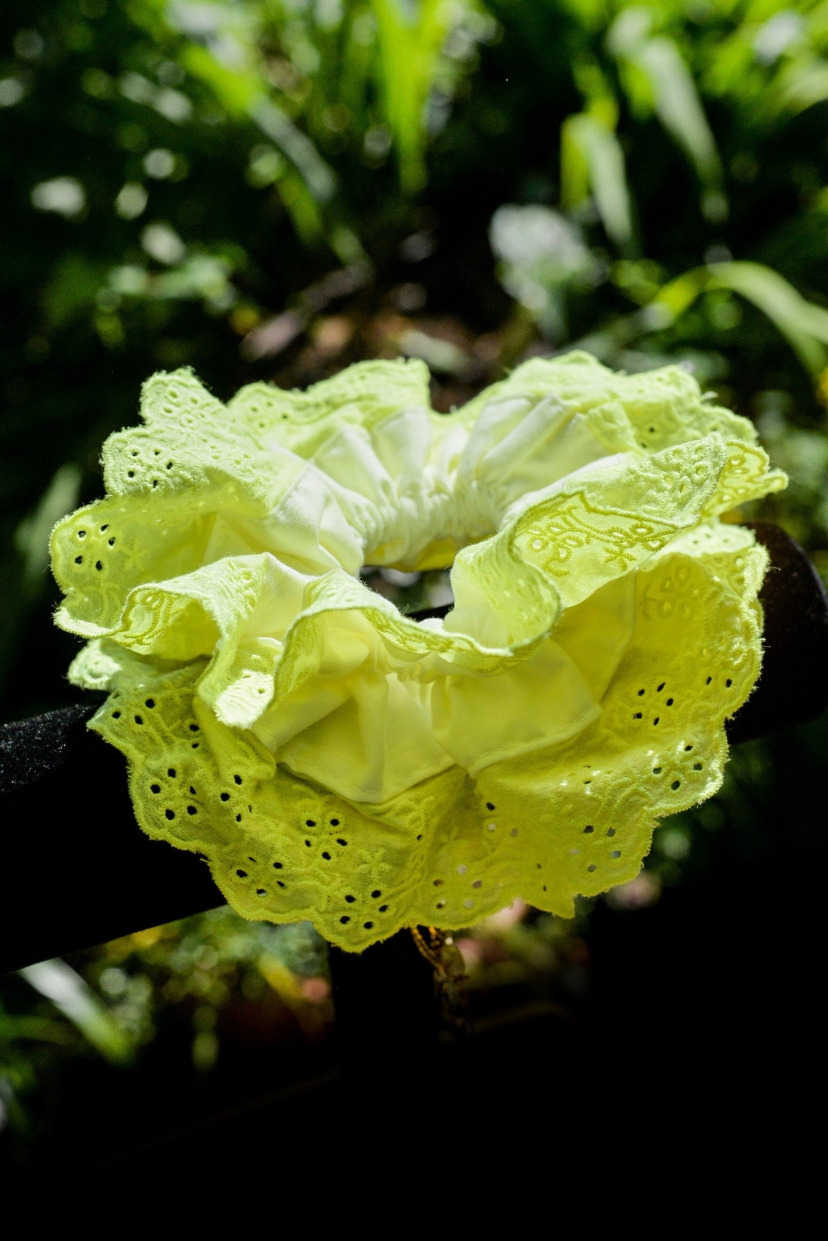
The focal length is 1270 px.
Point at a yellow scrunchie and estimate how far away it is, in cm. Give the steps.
Location: (400, 701)
Edges: (72, 672), (752, 597)
Span in the image = √((752 - 72)² + (672 - 597)²) = 684 px
True span ≈ 14.1 cm
Distance = focal length · true span / span in the image = 1270 · 14.1 / 684 = 26.2 cm
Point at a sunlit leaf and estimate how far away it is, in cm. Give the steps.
Location: (596, 173)
Edges: (575, 117), (623, 246)
Span in the image = √((623 - 575)² + (246 - 117)²) = 138 px
True span ≈ 5.9 cm
Distance = focal length · true span / span in the image = 1270 · 5.9 / 138 = 54.3 cm
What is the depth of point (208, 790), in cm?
25.1
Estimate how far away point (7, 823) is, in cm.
25.5
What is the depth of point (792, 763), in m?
0.501
